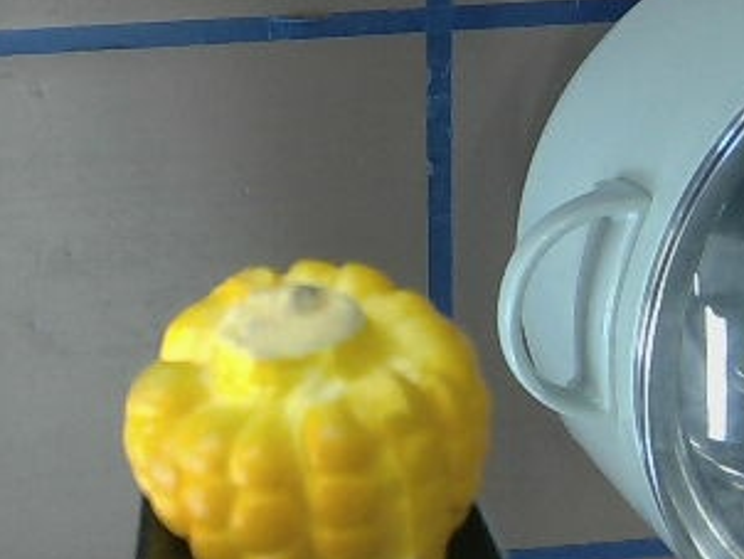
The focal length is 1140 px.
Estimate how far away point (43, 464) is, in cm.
47.7
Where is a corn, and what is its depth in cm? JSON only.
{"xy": [304, 427], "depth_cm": 12.8}
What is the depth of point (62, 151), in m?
0.449
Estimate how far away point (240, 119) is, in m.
0.448
